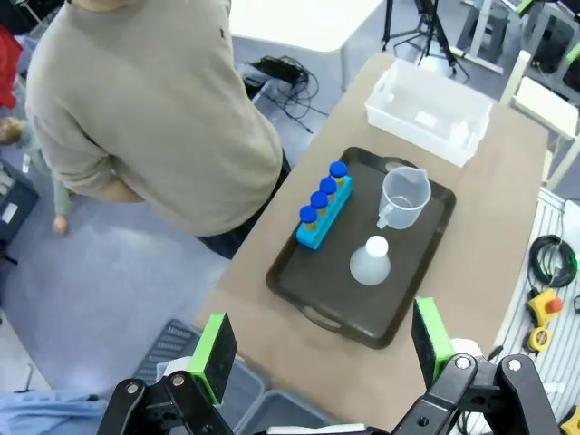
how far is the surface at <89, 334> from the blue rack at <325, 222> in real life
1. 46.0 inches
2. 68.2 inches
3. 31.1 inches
2
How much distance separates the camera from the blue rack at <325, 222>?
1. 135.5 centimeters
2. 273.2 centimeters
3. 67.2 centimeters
3
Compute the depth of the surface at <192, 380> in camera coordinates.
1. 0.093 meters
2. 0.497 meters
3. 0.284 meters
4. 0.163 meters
1
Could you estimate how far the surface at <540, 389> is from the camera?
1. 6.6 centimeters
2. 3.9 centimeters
1
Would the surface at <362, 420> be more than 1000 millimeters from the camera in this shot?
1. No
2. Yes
1
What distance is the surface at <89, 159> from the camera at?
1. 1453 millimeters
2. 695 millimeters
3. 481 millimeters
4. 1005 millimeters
3
